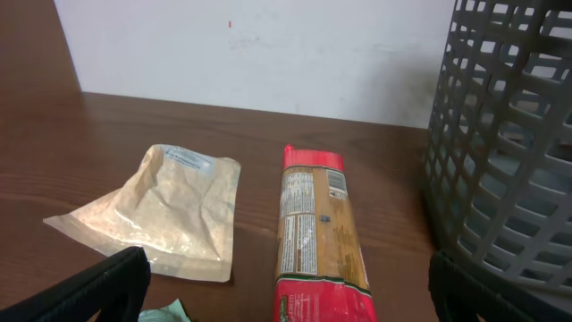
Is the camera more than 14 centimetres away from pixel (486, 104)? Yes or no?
yes
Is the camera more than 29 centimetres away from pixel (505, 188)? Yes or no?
no
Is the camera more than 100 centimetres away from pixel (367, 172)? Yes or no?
no
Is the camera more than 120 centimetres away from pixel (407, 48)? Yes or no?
no
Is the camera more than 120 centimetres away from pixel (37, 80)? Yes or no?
no
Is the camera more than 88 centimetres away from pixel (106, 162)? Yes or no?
no
